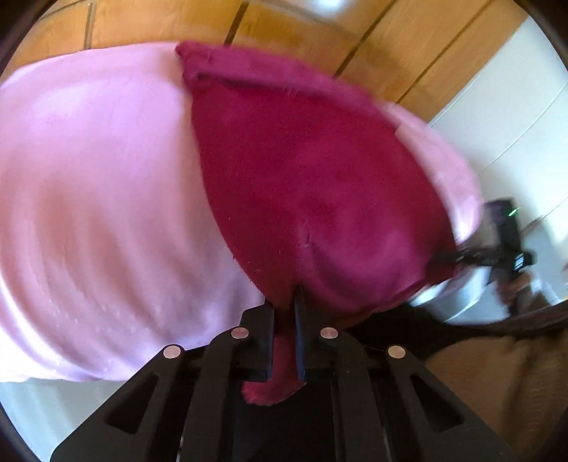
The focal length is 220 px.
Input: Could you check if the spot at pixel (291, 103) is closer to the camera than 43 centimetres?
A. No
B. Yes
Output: B. Yes
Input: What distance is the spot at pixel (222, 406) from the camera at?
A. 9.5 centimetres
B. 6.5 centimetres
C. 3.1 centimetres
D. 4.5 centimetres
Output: D. 4.5 centimetres
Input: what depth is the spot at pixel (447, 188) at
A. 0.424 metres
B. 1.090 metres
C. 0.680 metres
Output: A. 0.424 metres
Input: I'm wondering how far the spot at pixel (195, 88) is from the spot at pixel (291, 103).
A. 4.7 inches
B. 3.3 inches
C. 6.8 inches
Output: A. 4.7 inches
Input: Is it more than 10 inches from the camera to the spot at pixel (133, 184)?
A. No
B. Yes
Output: A. No
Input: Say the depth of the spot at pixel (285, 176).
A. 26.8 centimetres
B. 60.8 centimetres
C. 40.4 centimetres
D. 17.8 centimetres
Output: D. 17.8 centimetres
